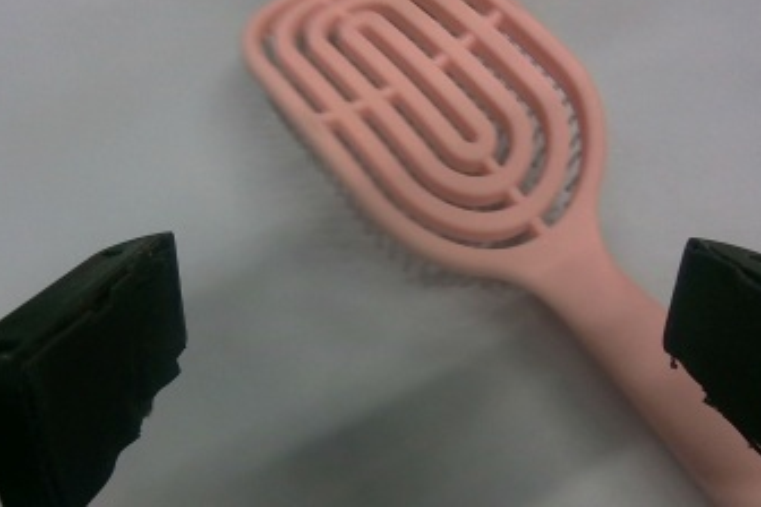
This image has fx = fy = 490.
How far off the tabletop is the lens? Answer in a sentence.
It's 141 mm up.
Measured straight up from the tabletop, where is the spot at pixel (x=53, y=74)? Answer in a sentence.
It's 0 mm up.
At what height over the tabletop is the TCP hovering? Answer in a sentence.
The drop is 33 mm.
